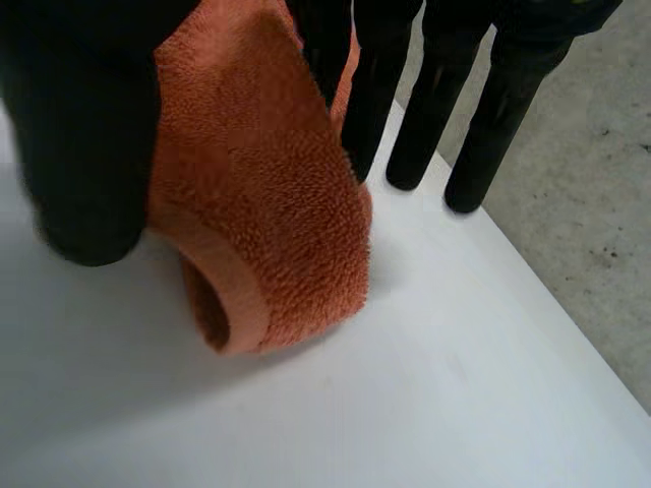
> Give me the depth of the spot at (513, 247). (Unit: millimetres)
486 mm
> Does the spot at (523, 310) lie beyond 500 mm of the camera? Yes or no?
no
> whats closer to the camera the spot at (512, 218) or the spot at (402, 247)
the spot at (402, 247)
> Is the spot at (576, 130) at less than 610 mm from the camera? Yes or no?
yes
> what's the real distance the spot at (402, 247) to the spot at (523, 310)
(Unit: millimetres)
155 mm
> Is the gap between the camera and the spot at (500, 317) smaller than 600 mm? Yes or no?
yes
